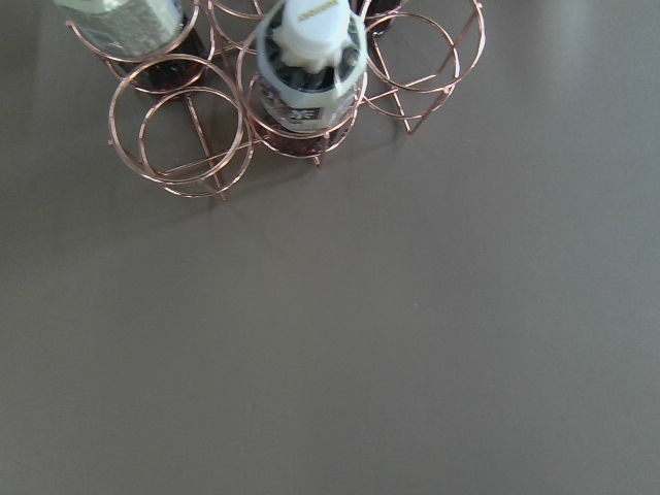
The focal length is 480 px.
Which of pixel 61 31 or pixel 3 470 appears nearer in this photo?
pixel 3 470

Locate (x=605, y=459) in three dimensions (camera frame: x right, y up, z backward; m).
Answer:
(0.248, -0.188, -0.429)

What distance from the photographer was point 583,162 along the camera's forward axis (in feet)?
1.496

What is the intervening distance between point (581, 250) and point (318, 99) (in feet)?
1.008

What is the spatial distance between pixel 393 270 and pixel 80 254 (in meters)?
0.282

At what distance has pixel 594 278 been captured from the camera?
448mm

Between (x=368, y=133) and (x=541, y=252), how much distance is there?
19.6cm

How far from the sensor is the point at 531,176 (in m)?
0.452

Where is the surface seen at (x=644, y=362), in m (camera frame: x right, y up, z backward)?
(0.292, -0.105, -0.445)

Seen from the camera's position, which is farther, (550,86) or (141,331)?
(550,86)

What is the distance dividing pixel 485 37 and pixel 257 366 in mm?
377

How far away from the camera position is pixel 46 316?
42.5cm

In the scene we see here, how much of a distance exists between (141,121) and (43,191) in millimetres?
108

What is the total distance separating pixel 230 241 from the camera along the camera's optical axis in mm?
435

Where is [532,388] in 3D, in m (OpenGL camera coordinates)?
(0.181, -0.124, -0.430)

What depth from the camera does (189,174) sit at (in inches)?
16.87

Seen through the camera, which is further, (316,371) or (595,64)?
(595,64)

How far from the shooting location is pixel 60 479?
0.415m

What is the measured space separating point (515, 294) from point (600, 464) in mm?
168

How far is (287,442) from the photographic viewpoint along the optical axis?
42.0cm

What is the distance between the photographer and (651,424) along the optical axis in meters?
0.441
